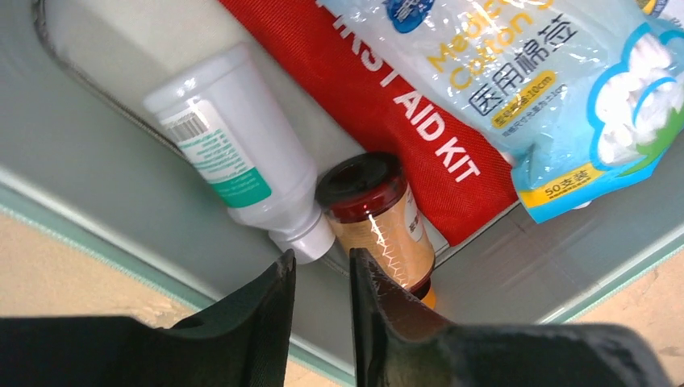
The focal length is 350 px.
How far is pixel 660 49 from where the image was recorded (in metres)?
0.130

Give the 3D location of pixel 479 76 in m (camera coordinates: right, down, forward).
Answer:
(0.051, -0.046, 0.133)

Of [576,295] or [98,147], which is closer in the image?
[98,147]

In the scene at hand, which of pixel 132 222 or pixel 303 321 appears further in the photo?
pixel 303 321

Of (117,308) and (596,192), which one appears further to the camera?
(117,308)

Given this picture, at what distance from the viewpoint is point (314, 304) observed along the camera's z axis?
0.167m

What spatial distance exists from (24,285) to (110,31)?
0.170m

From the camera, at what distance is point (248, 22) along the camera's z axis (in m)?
0.140

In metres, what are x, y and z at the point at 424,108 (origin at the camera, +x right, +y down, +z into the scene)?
(0.036, -0.041, 0.162)

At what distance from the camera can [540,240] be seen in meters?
0.185

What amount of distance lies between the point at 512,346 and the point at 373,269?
0.088 metres

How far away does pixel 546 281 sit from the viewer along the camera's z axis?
0.171 m

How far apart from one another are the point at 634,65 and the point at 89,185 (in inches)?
7.76

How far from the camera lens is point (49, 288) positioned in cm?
21.2

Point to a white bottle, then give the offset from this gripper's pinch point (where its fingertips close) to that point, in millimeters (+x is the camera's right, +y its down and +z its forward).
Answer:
[234,153], offset (-35, -41, -17)

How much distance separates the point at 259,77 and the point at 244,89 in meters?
0.012

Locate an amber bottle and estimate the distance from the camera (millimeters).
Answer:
(379, 218), 158 millimeters

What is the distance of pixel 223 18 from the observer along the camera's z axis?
147 mm

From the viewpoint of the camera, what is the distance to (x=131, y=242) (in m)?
0.111
